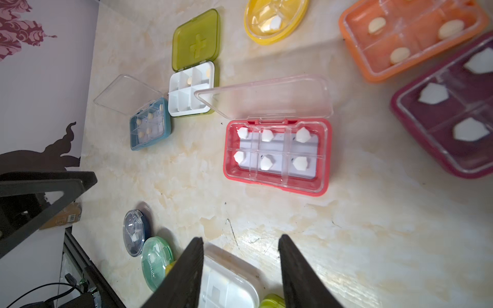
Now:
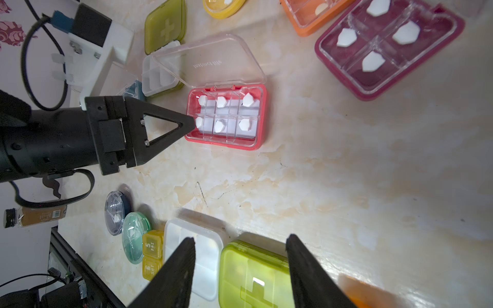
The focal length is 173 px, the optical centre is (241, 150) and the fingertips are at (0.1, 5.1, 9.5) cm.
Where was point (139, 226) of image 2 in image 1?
[160, 252]
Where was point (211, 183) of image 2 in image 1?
[244, 223]
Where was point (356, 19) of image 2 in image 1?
[448, 73]
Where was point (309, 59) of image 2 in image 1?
[375, 108]
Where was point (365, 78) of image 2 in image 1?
[456, 147]
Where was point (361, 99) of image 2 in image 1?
[451, 173]
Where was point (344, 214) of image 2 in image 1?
[415, 298]
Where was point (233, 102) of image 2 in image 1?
[282, 135]
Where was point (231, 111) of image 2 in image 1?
[281, 146]
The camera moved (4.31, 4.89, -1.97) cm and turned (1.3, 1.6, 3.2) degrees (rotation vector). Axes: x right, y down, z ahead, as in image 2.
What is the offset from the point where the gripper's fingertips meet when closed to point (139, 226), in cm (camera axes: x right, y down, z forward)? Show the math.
Match in image 1: (160, 252)
Lens distortion: small
Corrected for the turn = (160, 252) rotated by (-1.3, -1.6, -3.2) degrees = (159, 263)
Disparity in y = 263 - 226 = 37 px
Pixels from centre = 263 - 150 = 113 px
Depth = (focal length · move down - pixels from centre · move ahead) / disparity = (173 · 4.89 - 113 · (-1.97)) / 37 = (845.97 - (-222.61)) / 37 = 1068.58 / 37 = 28.9 cm
Right of the camera ≈ -17.1 cm
Down from the camera ≈ 11.9 cm
From the fingertips = (right, down, depth) - fingertips = (-17.1, 11.9, 28.9) - (0.1, 5.1, 9.5) = (-17.2, 6.8, 19.4) cm
If I closed now, would that point be between the fingertips? no
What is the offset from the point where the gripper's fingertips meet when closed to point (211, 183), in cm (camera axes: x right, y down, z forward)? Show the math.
Match in image 1: (244, 223)
Lens distortion: small
Corrected for the turn = (244, 223) rotated by (-1.3, -1.6, -3.2) degrees = (243, 227)
Disparity in y = 227 - 183 = 44 px
Pixels from centre = 227 - 150 = 77 px
Depth = (focal length · move down - pixels from centre · move ahead) / disparity = (173 · 4.89 - 77 · (-1.97)) / 44 = (845.97 - (-151.69)) / 44 = 997.66 / 44 = 22.7 cm
Right of the camera ≈ -3.9 cm
Down from the camera ≈ 4.0 cm
From the fingertips = (right, down, depth) - fingertips = (-3.9, 4.0, 22.7) - (0.1, 5.1, 9.5) = (-4.0, -1.1, 13.2) cm
If I closed now, would that point be between the fingertips? no
